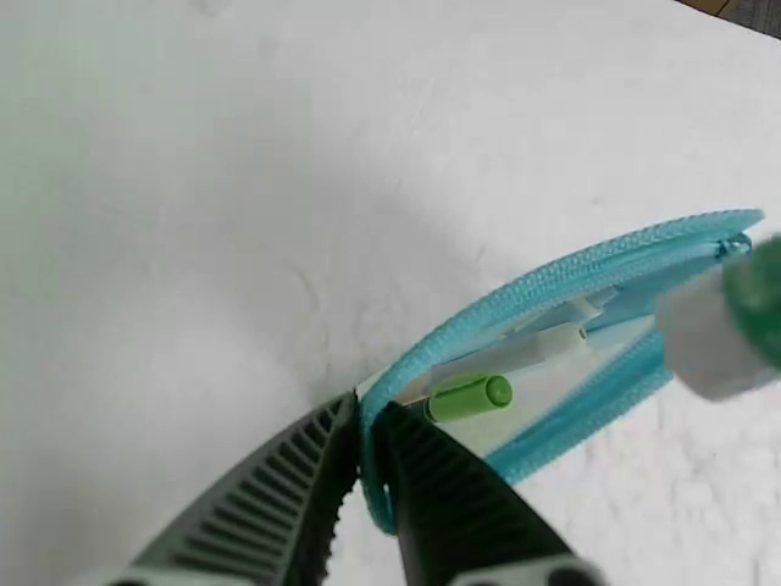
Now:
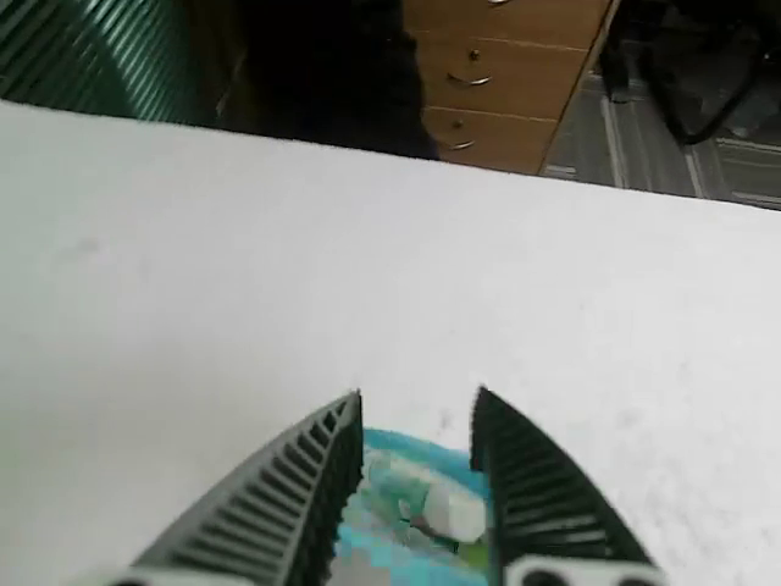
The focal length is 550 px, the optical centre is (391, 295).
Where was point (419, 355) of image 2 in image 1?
[553, 220]
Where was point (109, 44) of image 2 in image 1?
out of view
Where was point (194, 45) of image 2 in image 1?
out of view
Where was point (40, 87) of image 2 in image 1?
out of view
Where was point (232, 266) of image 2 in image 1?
[360, 66]
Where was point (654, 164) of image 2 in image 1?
out of view
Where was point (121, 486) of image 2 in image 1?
[217, 285]
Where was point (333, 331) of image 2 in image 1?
[462, 170]
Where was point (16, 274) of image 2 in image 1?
[124, 25]
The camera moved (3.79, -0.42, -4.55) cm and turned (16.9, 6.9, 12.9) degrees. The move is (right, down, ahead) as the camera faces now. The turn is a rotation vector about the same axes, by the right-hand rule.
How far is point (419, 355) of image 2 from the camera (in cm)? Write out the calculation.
Match in image 1: (553, 220)
Lens distortion: small
With the camera's turn undone = (553, 220) rotated by (-16.9, -6.9, -12.9) degrees = (481, 356)
Disparity in x = 481 - 419 = 62 px
Pixels from centre = 481 - 391 = 90 px
Depth = (focal length · move right - pixels from centre · move ahead) / disparity = (550 · 3.79 - 90 · (-4.55)) / 62 = (2084.5 - (-409.5)) / 62 = 2494 / 62 = 40.2 cm
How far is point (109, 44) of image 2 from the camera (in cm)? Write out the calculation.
Match in image 1: out of view, so can't triangulate
Depth ≈ 76.8 cm
